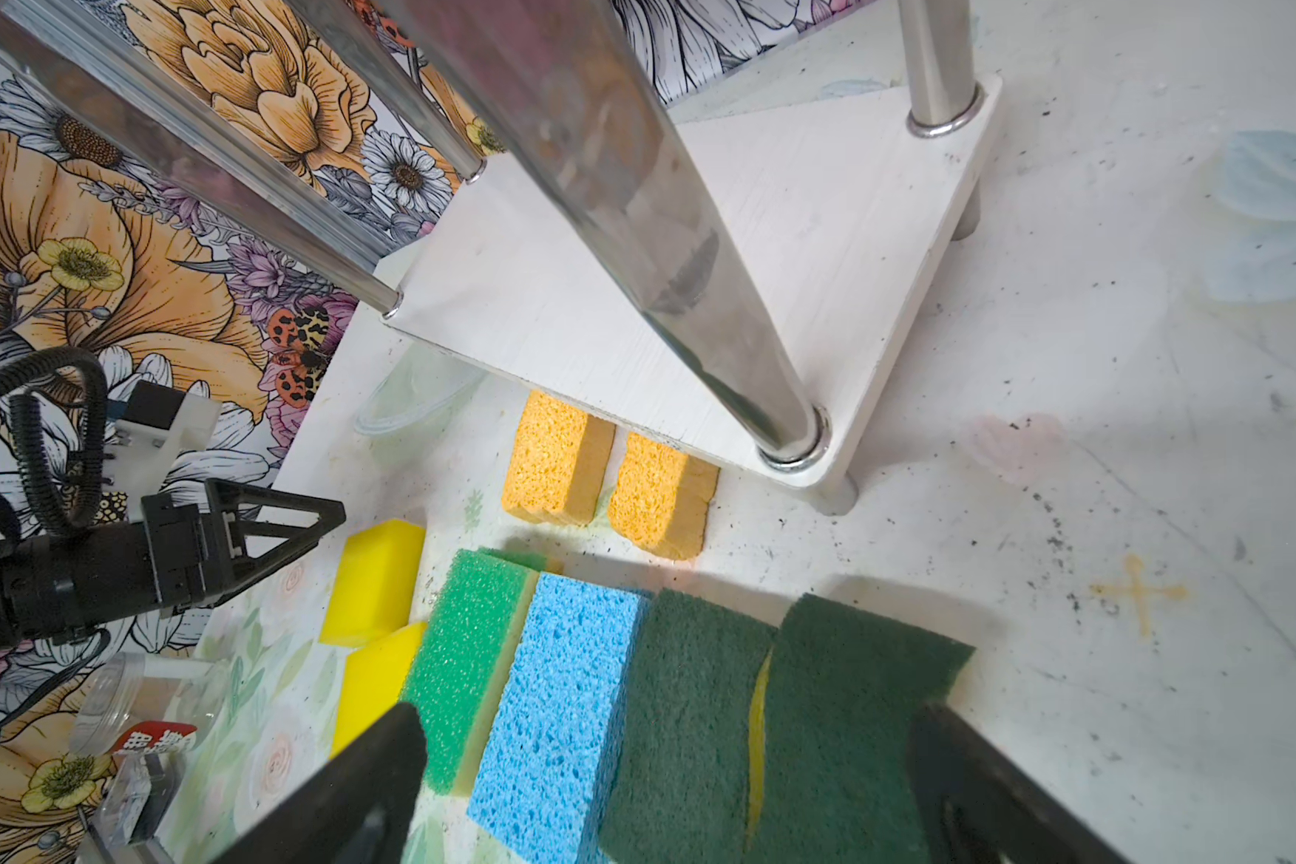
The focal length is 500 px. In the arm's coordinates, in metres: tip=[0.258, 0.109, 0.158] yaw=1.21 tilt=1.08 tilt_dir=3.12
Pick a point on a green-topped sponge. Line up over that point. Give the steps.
Green-topped sponge: at (859, 668)
Going straight down, the gripper lands at: (839, 737)
Gap right in the image ≈ 0.012 m
Gap up in the image ≈ 0.022 m
Image right, in the arm's axes = (cos(yaw), sin(yaw)) = (cos(1.21), sin(1.21)) = (0.353, 0.936)
Image up, in the arm's axes = (-sin(yaw), cos(yaw)) = (-0.936, 0.353)
Move = gap right × image right + gap up × image up = 0.012 × (0.353, 0.936) + 0.022 × (-0.936, 0.353) = (-0.016, 0.019) m
Target = tip + move = (0.258, 0.109) + (-0.016, 0.019) = (0.242, 0.128) m
Length of the move = √((-0.016)² + 0.019²) = 0.025 m
Lined up to begin with (within 0.02 m)? 0.025 ≥ 0.02, so no
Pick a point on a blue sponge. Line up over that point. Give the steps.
Blue sponge: at (554, 742)
Going straight down, the gripper lands at: (839, 737)
Gap right in the image ≈ -0.138 m
Gap up in the image ≈ 0.000 m
Image right, in the arm's axes = (cos(yaw), sin(yaw)) = (cos(1.21), sin(1.21)) = (0.353, 0.936)
Image up, in the arm's axes = (-sin(yaw), cos(yaw)) = (-0.936, 0.353)
Move = gap right × image right + gap up × image up = -0.138 × (0.353, 0.936) + 0.000 × (-0.936, 0.353) = (-0.049, -0.129) m
Target = tip + move = (0.258, 0.109) + (-0.049, -0.129) = (0.209, -0.020) m
Length of the move = √((-0.049)² + (-0.129)²) = 0.138 m
Lined up to begin with (within 0.02 m)? 0.138 ≥ 0.02, so no
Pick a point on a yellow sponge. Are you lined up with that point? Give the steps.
Yellow sponge: at (371, 597)
Going straight down, the gripper lands at: (839, 737)
Gap right in the image ≈ -0.339 m
Gap up in the image ≈ 0.094 m
Image right, in the arm's axes = (cos(yaw), sin(yaw)) = (cos(1.21), sin(1.21)) = (0.353, 0.936)
Image up, in the arm's axes = (-sin(yaw), cos(yaw)) = (-0.936, 0.353)
Move = gap right × image right + gap up × image up = -0.339 × (0.353, 0.936) + 0.094 × (-0.936, 0.353) = (-0.208, -0.284) m
Target = tip + move = (0.258, 0.109) + (-0.208, -0.284) = (0.050, -0.175) m
Length of the move = √((-0.208)² + (-0.284)²) = 0.352 m
Lined up (within 0.02 m)? 0.352 ≥ 0.02, so no
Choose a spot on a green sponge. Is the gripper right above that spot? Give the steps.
Green sponge: at (676, 810)
Going straight down, the gripper lands at: (839, 737)
Gap right in the image ≈ -0.072 m
Gap up in the image ≈ -0.024 m
Image right, in the arm's axes = (cos(yaw), sin(yaw)) = (cos(1.21), sin(1.21)) = (0.353, 0.936)
Image up, in the arm's axes = (-sin(yaw), cos(yaw)) = (-0.936, 0.353)
Move = gap right × image right + gap up × image up = -0.072 × (0.353, 0.936) + (-0.024) × (-0.936, 0.353) = (-0.003, -0.076) m
Target = tip + move = (0.258, 0.109) + (-0.003, -0.076) = (0.255, 0.033) m
Length of the move = √((-0.003)² + (-0.076)²) = 0.076 m
Lined up (within 0.02 m)? 0.076 ≥ 0.02, so no
